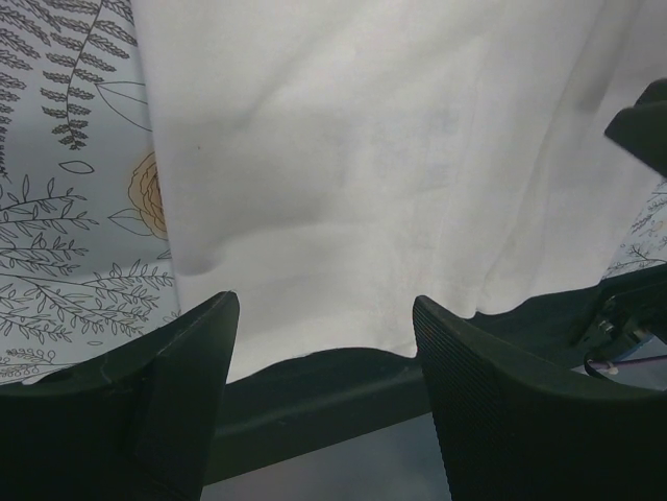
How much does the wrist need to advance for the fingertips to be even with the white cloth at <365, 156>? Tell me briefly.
Still 54 millimetres.
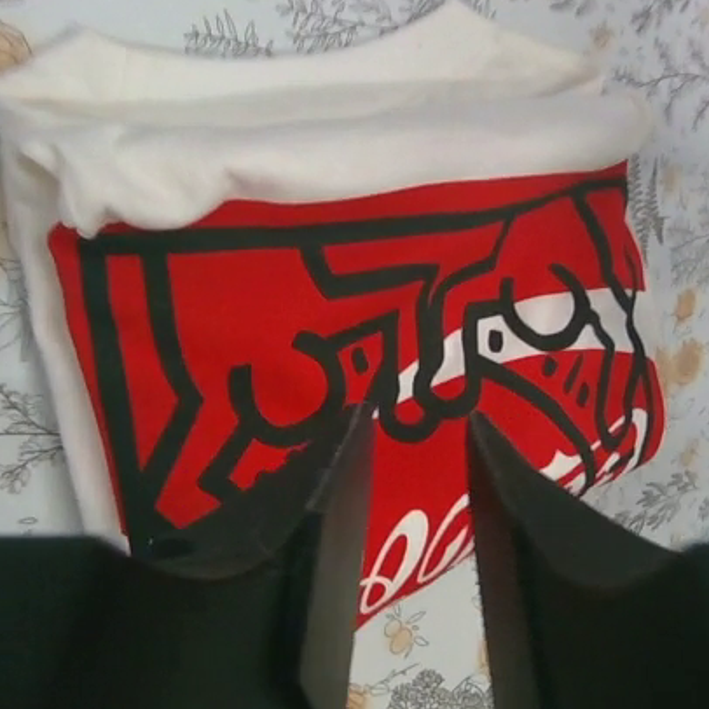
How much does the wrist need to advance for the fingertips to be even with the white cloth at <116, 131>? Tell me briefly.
Still 89 millimetres.
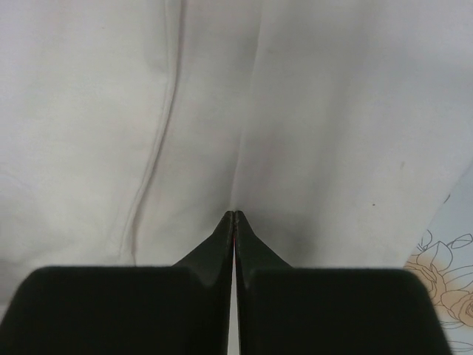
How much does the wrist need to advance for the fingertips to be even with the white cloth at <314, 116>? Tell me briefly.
Still 23 millimetres.
